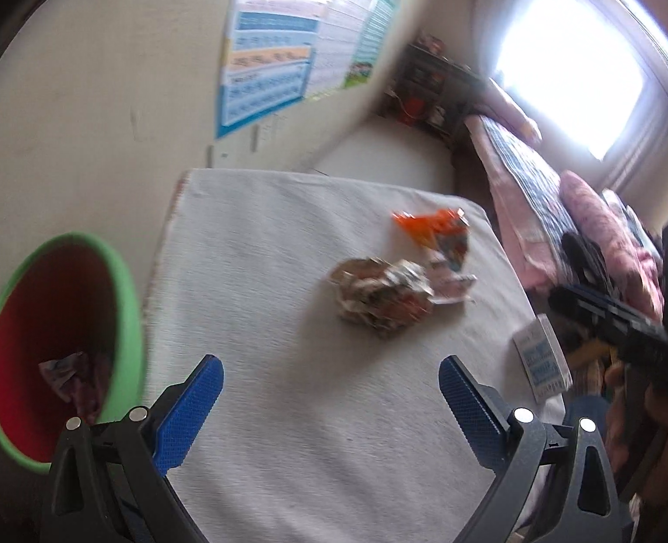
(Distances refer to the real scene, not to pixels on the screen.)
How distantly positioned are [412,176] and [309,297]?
4.584 ft

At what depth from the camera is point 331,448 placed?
18.3 centimetres

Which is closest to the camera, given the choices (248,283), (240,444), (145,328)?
(240,444)

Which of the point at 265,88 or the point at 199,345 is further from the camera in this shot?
the point at 265,88

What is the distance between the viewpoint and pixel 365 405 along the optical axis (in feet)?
0.700

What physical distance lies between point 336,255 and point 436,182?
145.0cm

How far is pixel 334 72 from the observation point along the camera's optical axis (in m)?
0.813

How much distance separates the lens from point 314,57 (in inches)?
24.41

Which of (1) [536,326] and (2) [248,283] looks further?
(1) [536,326]

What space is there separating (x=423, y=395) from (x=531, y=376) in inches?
7.27

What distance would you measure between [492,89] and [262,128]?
6.180 feet

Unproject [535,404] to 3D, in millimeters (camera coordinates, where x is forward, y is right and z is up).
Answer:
(253, 276, -176)

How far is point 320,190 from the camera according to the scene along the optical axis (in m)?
0.366

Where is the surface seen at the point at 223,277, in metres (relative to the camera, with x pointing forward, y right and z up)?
(0.247, -0.108, -0.005)

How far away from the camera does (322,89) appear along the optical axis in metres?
0.817

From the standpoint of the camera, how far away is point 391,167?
1429 millimetres

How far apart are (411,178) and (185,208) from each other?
1380 millimetres

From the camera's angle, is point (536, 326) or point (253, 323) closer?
point (253, 323)

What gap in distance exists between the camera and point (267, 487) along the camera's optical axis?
0.150 meters

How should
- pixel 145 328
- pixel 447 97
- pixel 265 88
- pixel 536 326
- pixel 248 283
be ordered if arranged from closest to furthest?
pixel 145 328, pixel 248 283, pixel 536 326, pixel 265 88, pixel 447 97

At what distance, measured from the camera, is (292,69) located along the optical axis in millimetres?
572

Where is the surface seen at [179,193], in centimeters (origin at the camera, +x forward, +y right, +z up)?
(29.3, -19.7, 10.2)

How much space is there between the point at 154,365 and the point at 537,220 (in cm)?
78.9
